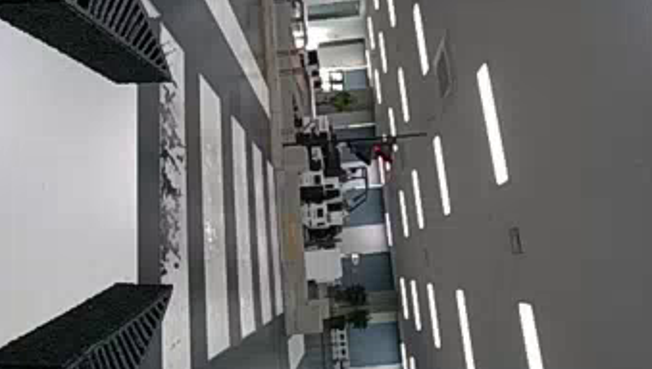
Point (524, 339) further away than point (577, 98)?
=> yes
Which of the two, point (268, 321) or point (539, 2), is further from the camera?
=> Looking at point (268, 321) and point (539, 2), the one further back is point (268, 321).
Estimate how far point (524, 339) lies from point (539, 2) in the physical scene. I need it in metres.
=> The segment joining point (539, 2) and point (524, 339) has a length of 3.03 m.
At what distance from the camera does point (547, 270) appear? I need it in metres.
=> Point (547, 270) has a depth from the camera of 3.46 m.
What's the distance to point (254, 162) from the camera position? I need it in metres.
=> Seen from the camera, point (254, 162) lies at a depth of 5.26 m.
